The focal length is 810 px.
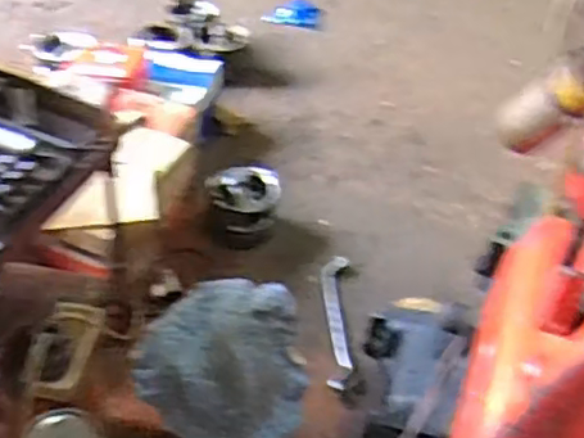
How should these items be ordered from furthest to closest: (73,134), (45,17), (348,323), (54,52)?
(45,17) > (54,52) > (348,323) > (73,134)

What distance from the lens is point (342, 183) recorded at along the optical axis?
1221 mm

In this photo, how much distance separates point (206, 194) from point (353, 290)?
0.786 ft

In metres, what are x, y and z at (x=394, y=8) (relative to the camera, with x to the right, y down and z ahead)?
(0.217, -0.445, 1.718)

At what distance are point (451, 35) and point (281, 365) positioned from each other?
1.047m

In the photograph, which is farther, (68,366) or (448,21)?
(448,21)

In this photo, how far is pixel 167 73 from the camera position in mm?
1212

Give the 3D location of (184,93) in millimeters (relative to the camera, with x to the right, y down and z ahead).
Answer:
(-163, -190, 1213)

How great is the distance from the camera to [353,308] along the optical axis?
1.063m

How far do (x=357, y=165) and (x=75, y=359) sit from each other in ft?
2.044

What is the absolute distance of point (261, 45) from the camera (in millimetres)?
1683

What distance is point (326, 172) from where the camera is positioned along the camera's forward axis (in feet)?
4.065

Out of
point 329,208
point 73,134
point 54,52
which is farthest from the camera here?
point 54,52

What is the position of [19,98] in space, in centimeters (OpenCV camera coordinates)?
(-24.4, -10.8, 71.0)

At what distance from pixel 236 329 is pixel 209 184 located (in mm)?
409

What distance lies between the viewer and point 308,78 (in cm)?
147.5

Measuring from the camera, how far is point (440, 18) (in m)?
1.663

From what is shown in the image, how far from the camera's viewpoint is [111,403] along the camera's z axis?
0.877 m

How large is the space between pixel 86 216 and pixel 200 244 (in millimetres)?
243

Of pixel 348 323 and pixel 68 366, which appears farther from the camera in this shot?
pixel 348 323

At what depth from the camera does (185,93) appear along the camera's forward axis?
121.3cm

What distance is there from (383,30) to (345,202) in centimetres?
57.7

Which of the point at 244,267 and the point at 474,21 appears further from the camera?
the point at 474,21
